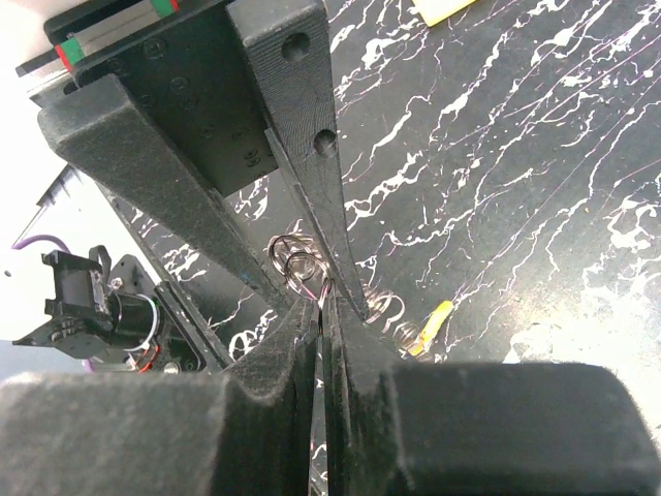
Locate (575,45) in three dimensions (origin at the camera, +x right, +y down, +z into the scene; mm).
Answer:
(224, -188, 367)

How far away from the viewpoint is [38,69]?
0.096 metres

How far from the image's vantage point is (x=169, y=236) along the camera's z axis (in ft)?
1.662

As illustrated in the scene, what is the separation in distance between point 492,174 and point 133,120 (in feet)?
1.102

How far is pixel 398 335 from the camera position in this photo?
0.362m

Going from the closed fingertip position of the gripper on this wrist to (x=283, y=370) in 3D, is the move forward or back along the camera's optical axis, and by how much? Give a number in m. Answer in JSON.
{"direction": "back", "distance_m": 0.070}

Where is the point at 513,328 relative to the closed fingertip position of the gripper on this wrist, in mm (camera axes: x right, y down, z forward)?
(156, 45, 177)

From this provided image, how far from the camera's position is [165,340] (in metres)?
0.457

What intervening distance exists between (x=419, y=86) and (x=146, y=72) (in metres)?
0.372

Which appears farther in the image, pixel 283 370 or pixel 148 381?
pixel 283 370

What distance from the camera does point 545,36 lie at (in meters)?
0.381

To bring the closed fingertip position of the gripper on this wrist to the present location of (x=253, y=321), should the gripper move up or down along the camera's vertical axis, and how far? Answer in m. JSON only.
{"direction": "down", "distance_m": 0.056}

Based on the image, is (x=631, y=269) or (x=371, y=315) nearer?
(x=631, y=269)

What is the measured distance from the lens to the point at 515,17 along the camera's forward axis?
1.306 ft

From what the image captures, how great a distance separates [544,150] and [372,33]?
24.0cm

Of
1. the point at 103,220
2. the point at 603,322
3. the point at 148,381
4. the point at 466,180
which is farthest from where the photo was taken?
the point at 103,220

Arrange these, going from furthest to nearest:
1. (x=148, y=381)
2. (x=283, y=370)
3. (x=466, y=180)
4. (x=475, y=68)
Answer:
(x=475, y=68)
(x=466, y=180)
(x=283, y=370)
(x=148, y=381)

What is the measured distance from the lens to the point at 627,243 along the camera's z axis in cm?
31.1

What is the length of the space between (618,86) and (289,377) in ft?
1.327

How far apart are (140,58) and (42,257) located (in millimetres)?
327

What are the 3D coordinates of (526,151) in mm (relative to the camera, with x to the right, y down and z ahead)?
(174, -89, 360)

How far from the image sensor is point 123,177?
0.104 m

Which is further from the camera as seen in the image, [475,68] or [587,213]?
[475,68]

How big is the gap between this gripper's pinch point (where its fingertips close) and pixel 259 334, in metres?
0.285

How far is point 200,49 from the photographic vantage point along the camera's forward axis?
0.102 metres

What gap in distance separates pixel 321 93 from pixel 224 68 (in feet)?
0.091

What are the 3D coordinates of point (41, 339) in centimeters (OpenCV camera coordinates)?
(-25.4, 7.7, 35.3)
